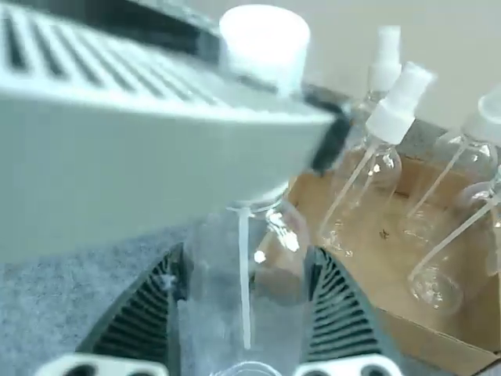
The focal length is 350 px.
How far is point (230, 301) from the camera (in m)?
0.111
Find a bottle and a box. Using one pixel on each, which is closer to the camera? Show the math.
Bottle: pixel (365, 178), depth ~ 22.2 cm
Box: pixel (459, 342), depth ~ 19.3 cm
Compare the depths: 19.3 < 22.2
Closer to the camera: box
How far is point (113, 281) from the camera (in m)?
0.245
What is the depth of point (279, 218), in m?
0.105
